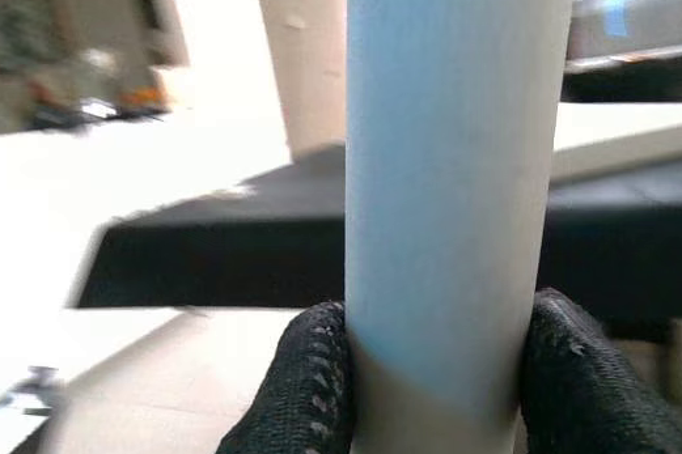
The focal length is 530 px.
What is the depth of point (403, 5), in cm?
6.6
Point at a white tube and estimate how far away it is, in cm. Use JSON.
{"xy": [457, 59], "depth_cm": 6.7}
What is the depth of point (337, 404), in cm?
7.3
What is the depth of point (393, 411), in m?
0.083
